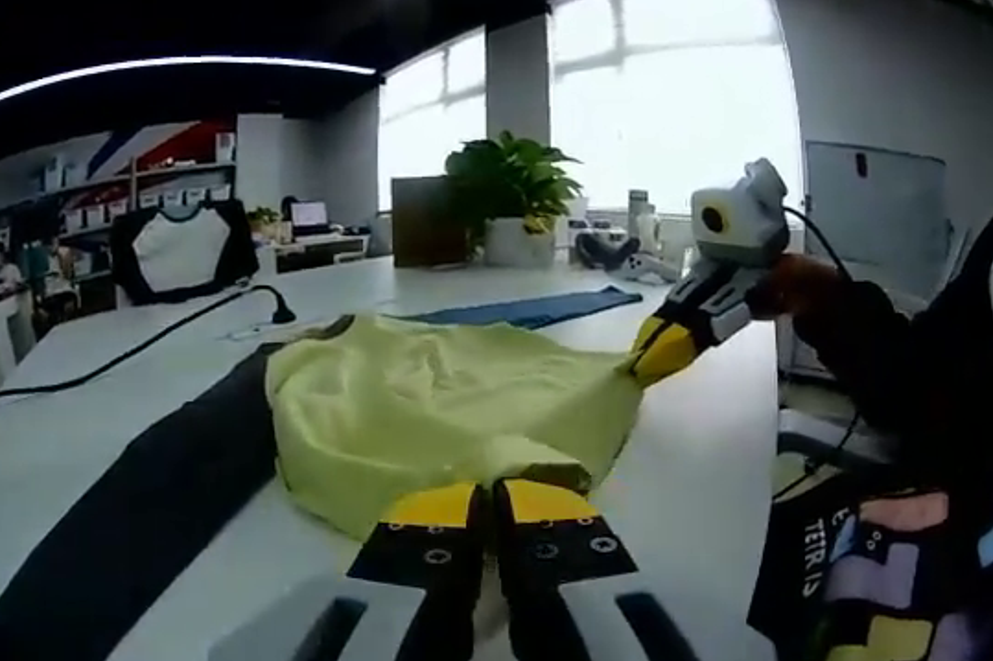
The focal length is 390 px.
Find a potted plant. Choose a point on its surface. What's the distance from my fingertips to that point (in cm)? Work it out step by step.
Where the fingertips would meet: pixel (486, 457), depth ~ 12.4 cm
Potted plant: pixel (514, 188), depth ~ 94.9 cm
Forward = object depth - fingertip depth = 94.9 - 12.4 = 82.5 cm
Right of the fingertips ~ 5.5 cm
Down from the fingertips ~ -35.4 cm
Total distance = sqrt(forward**2 + right**2 + down**2) = sqrt(82.5**2 + 5.5**2 + (-35.4)**2) = 89.9 cm
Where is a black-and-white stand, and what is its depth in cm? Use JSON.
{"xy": [181, 249], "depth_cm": 83.7}
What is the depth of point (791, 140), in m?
1.594
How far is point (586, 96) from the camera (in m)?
2.439
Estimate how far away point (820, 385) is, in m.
1.615
